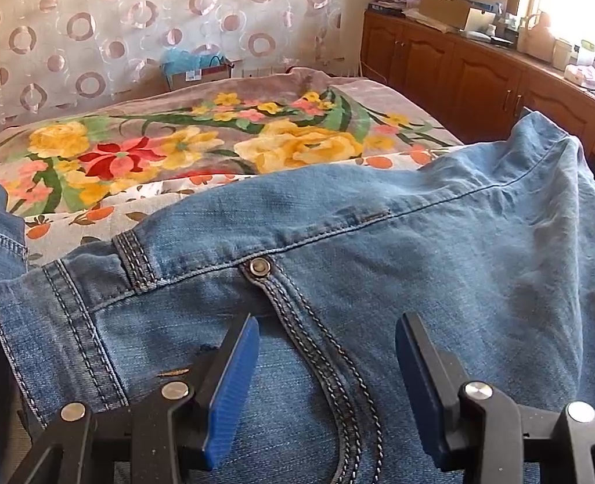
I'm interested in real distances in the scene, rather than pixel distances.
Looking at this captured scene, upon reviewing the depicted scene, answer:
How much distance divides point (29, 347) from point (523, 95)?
1427 mm

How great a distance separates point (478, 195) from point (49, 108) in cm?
184.2

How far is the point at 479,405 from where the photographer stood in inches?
2.53

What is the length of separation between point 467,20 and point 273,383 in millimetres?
1595

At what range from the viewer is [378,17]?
156.9 cm

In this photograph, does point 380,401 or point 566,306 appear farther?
point 566,306

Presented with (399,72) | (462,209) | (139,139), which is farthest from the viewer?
(399,72)

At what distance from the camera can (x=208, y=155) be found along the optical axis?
0.759m

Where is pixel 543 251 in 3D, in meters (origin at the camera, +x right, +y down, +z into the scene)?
(0.130, 0.006, 0.157)

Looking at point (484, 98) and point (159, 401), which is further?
point (484, 98)

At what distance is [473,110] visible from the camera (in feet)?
4.172

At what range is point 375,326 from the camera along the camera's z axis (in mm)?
125

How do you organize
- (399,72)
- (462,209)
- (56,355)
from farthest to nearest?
(399,72) > (462,209) > (56,355)

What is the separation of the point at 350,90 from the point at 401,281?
1.145 metres

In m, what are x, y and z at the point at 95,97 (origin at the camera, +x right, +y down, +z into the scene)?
(-0.986, -0.678, 1.417)

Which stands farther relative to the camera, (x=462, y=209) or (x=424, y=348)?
(x=462, y=209)

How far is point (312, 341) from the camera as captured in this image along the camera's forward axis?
12.2cm

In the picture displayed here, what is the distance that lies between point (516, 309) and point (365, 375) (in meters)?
0.076

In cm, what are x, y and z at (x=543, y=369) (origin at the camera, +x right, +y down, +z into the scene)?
(9.5, 5.1, 10.9)

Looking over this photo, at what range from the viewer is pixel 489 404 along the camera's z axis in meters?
0.064

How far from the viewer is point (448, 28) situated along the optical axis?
124.0 centimetres

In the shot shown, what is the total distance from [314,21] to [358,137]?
1101mm

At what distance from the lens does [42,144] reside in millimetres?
740
